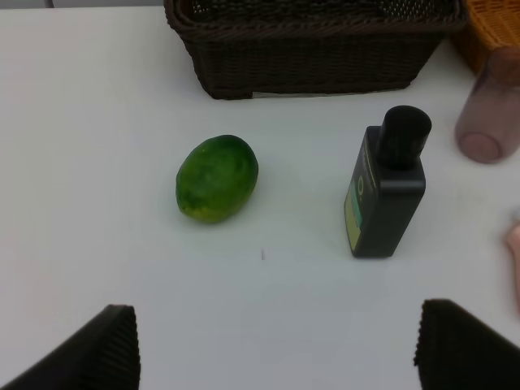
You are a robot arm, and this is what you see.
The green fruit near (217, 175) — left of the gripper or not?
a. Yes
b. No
a.

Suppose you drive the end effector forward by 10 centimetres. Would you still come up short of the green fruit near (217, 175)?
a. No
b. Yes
b.

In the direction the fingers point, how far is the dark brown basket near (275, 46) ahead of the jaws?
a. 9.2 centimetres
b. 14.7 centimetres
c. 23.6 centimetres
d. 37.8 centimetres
d.

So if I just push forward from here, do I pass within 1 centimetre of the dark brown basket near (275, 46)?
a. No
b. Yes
a.

